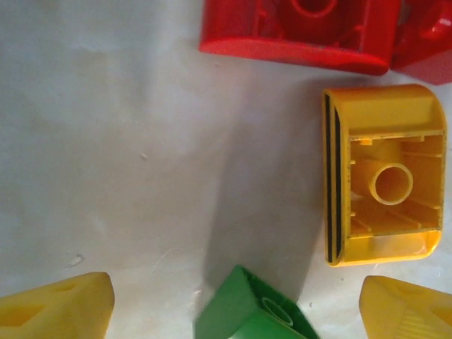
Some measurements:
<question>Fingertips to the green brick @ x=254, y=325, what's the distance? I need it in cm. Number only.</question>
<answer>1.2</answer>
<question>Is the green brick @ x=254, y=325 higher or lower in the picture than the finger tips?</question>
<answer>lower</answer>
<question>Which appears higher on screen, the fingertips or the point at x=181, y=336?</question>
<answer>the fingertips</answer>
